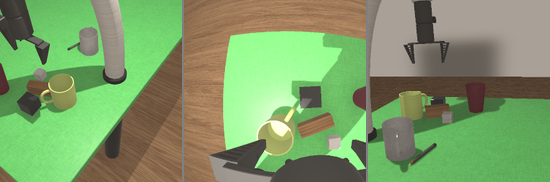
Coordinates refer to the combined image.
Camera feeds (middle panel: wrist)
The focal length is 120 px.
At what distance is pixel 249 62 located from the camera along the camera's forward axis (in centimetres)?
36.9

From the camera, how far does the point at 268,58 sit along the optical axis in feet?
1.171

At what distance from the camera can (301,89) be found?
285 millimetres

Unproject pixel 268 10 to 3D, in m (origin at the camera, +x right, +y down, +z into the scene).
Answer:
(-0.106, -0.818, 1.090)

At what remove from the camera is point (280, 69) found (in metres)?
0.348

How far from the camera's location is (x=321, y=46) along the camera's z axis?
326mm

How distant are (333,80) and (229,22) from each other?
132.4 centimetres

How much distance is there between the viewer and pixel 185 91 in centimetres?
128.0

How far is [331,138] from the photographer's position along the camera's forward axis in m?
0.287

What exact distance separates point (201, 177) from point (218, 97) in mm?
1223

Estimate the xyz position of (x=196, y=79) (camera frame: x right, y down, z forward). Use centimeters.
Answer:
(-91.3, -13.6, 123.8)

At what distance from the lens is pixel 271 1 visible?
1090 millimetres

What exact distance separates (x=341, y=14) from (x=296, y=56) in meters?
1.055
